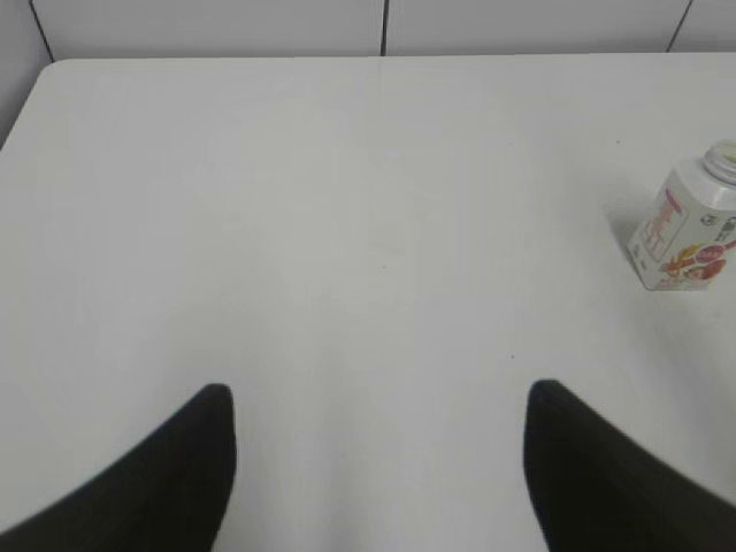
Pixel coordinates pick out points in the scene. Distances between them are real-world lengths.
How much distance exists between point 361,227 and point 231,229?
0.324 feet

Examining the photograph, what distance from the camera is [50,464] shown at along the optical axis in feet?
0.99

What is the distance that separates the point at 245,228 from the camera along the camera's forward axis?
430 millimetres

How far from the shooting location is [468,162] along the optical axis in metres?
0.50

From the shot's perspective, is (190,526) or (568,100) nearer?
(190,526)

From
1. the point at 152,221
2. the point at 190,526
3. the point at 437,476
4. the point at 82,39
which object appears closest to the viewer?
the point at 190,526

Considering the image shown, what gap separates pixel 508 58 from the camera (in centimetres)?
63.0

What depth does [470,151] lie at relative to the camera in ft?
1.67

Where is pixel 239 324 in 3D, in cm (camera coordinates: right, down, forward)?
(-8.6, 4.2, 36.8)

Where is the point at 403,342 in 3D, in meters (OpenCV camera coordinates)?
(0.020, 0.053, 0.364)

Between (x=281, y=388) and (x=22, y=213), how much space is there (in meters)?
0.26

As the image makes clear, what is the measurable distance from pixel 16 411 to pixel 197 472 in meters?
0.29

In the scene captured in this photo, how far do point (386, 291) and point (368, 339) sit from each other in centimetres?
4.3

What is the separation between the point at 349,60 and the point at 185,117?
0.19m

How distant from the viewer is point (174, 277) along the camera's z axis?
0.39 m

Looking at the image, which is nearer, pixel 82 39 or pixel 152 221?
pixel 152 221

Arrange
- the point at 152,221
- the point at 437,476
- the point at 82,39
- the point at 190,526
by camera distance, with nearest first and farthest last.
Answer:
the point at 190,526
the point at 437,476
the point at 152,221
the point at 82,39

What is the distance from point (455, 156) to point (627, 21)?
285 millimetres

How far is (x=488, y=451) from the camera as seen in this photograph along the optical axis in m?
0.32

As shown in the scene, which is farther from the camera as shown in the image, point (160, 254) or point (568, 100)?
point (568, 100)

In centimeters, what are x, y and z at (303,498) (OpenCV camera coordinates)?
(-3.6, 12.4, 29.5)

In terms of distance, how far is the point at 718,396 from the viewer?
0.35 metres

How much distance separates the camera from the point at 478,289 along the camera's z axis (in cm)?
39.7
